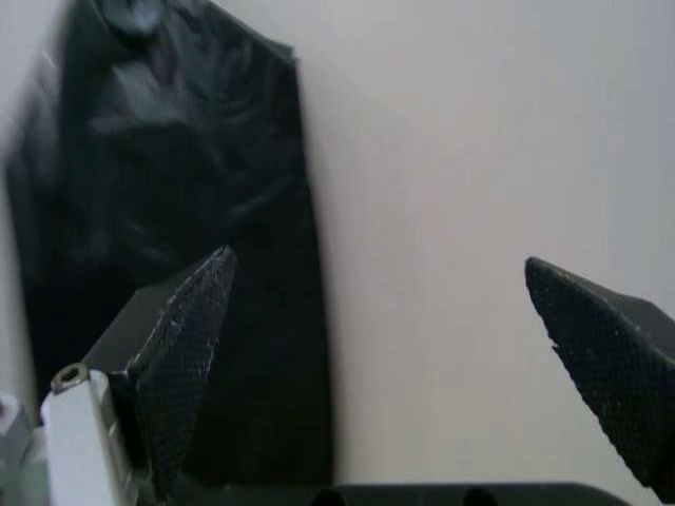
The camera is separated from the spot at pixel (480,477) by 39.2 cm.
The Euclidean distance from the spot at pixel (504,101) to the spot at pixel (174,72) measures 35.1 cm.
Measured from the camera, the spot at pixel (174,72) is 35.6 cm away.
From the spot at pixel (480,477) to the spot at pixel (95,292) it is 45.6 cm.
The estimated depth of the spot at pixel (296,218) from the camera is 36.0 cm.
